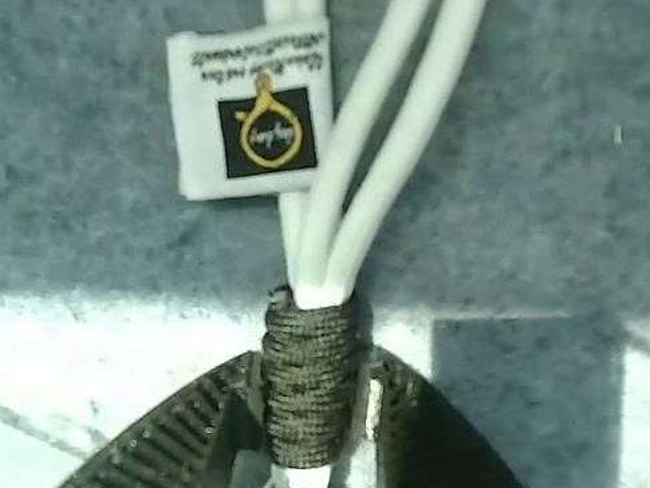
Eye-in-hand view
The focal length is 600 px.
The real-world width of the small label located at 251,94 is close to 0.029 m.
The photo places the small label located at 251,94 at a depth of 0.107 m.
